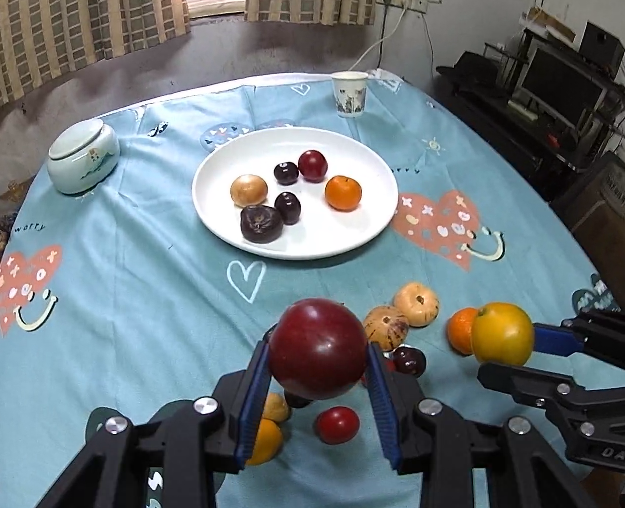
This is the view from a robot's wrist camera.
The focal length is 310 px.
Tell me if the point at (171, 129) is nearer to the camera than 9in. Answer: No.
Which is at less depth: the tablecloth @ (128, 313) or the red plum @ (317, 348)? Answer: The red plum.
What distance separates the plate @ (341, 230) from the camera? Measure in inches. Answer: 13.9in.
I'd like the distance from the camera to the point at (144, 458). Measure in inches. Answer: 2.3in.
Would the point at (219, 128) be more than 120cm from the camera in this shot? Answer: No.
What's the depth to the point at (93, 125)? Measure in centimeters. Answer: 37.2cm.
